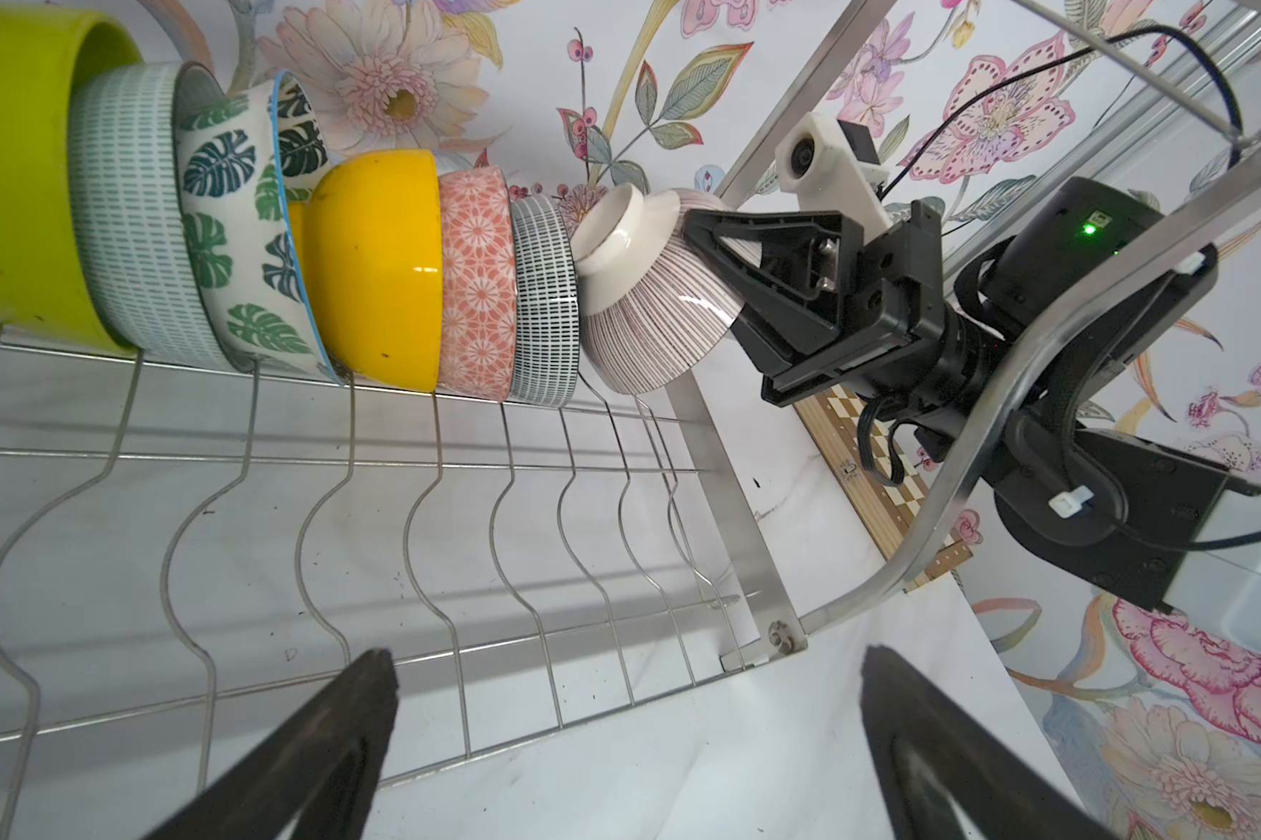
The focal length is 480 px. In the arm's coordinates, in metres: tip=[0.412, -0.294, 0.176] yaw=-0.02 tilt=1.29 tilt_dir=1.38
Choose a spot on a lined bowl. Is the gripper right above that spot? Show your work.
Lined bowl: at (649, 297)
Spot straight below the gripper: (410, 804)
Error right in the image ≈ 0.022 m
Error up in the image ≈ 0.158 m
Image right, in the arm's axes = (cos(yaw), sin(yaw)) = (cos(-0.02), sin(-0.02)) = (1.000, -0.020)
Image up, in the arm's axes = (-sin(yaw), cos(yaw)) = (0.020, 1.000)
Move = error right × image right + error up × image up = 0.022 × (1.000, -0.020) + 0.158 × (0.020, 1.000) = (0.025, 0.158) m
Goal = tip + move = (0.412, -0.294) + (0.025, 0.158) = (0.437, -0.136) m
Length of the move = √(0.025² + 0.158²) = 0.160 m
Lined up (within 0.02 m)? 0.160 ≥ 0.02, so no
